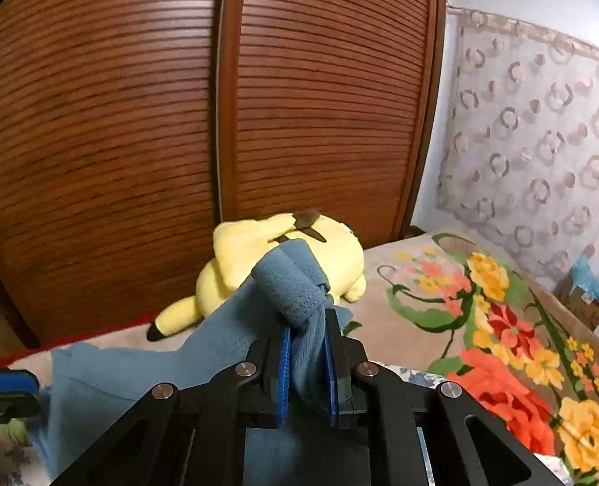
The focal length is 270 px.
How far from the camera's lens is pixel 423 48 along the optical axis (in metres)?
0.75

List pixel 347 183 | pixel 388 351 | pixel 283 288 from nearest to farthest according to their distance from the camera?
pixel 283 288 < pixel 388 351 < pixel 347 183

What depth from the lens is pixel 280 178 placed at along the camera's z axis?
735mm

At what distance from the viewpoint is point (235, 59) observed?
1.661ft

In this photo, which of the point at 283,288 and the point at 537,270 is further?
the point at 537,270

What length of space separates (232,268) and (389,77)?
0.75 meters

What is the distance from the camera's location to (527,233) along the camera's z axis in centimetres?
131.6

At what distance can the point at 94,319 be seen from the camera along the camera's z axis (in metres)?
0.62

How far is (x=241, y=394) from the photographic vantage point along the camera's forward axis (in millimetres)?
71

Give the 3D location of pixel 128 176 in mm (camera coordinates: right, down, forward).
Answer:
(-381, -152, 529)

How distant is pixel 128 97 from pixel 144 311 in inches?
22.55

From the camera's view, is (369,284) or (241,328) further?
(369,284)

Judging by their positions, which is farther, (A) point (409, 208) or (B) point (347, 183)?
(A) point (409, 208)

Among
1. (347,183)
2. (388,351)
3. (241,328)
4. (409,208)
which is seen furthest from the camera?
(409,208)

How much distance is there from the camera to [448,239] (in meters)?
1.02

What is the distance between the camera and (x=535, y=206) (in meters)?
1.24

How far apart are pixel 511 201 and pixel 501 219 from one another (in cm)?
14.2

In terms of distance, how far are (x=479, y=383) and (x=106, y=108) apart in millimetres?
1028

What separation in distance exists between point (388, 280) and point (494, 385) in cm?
42.5

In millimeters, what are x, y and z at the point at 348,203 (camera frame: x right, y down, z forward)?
(165, -134, 924)

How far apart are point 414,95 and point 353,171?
383 millimetres

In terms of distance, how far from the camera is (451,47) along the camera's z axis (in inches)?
54.22

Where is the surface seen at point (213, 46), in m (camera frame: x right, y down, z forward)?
(-0.189, -0.432, 0.480)
